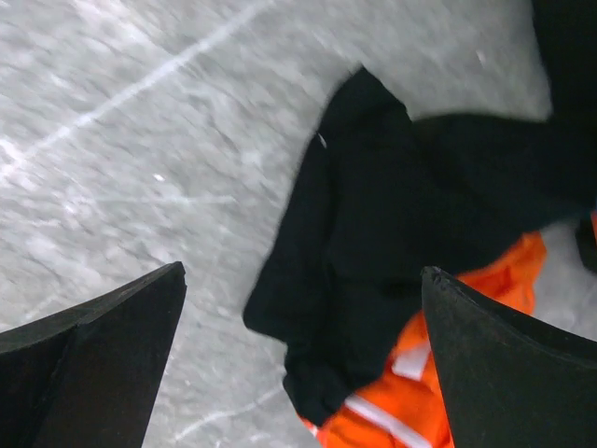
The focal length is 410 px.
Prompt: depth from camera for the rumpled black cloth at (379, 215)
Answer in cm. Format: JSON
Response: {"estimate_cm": 21.5}

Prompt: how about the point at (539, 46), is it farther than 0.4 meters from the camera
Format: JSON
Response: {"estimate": false}

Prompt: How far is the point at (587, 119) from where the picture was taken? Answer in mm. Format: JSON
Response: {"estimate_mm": 234}

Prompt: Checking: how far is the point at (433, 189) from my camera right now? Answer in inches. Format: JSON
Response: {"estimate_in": 7.8}

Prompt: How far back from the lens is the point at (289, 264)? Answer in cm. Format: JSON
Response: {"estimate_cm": 26.3}

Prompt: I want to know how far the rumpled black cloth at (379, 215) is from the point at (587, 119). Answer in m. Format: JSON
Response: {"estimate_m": 0.144}

